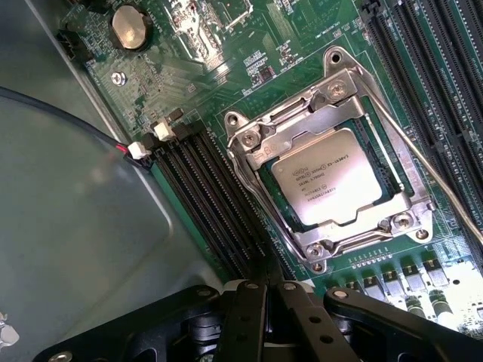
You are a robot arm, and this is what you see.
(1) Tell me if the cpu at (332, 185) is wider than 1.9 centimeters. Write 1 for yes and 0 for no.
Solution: 1
